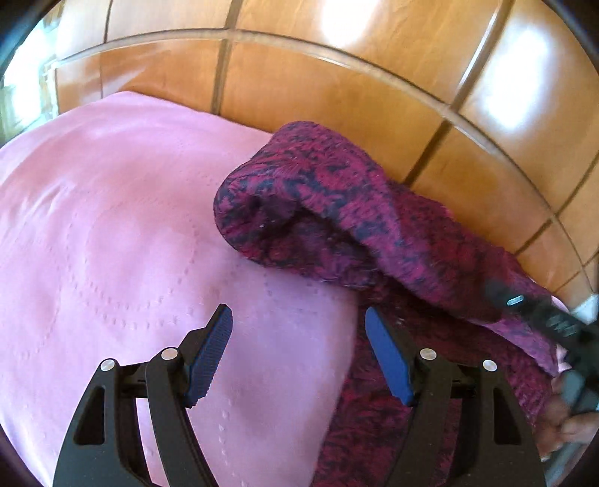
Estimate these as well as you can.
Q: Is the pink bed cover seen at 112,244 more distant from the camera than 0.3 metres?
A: Nope
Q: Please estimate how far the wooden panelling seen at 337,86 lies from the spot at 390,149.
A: Approximately 0.142 metres
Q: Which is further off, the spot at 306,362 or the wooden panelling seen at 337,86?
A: The wooden panelling seen at 337,86
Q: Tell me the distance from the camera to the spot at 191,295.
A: Approximately 0.142 metres
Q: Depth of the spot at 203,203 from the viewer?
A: Approximately 0.194 metres
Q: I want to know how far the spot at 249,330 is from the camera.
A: Approximately 0.146 metres
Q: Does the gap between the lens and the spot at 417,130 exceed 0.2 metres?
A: Yep
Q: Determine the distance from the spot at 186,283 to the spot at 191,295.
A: Approximately 0.010 metres
